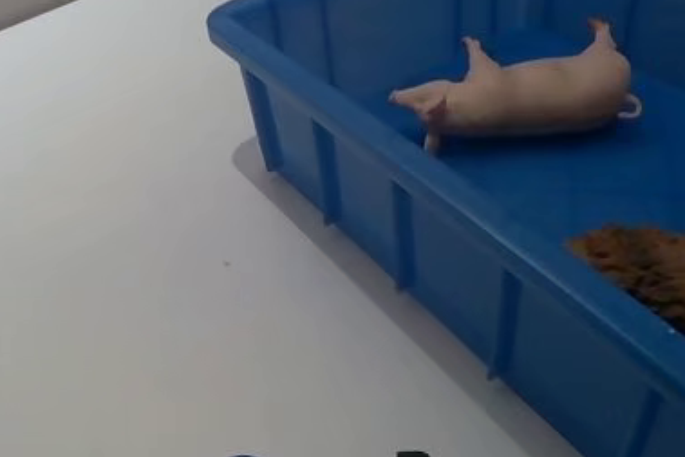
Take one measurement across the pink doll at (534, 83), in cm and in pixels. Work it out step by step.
Physical size ≈ 9.1 cm
Edges: (395, 103), (629, 70)
Apparent size = sqrt((629 - 395)^2 + (103 - 70)^2) = 236 px
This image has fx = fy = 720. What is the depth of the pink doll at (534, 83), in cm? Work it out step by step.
Depth = focal length * physical size / apparent size = 720 * 9.1 / 236 = 27.8 cm
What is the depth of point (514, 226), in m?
0.170
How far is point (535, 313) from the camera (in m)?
0.184
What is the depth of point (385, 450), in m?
0.216
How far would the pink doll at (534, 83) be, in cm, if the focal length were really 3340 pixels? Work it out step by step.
Depth = focal length * physical size / apparent size = 3340 * 9.1 / 236 = 128.8 cm
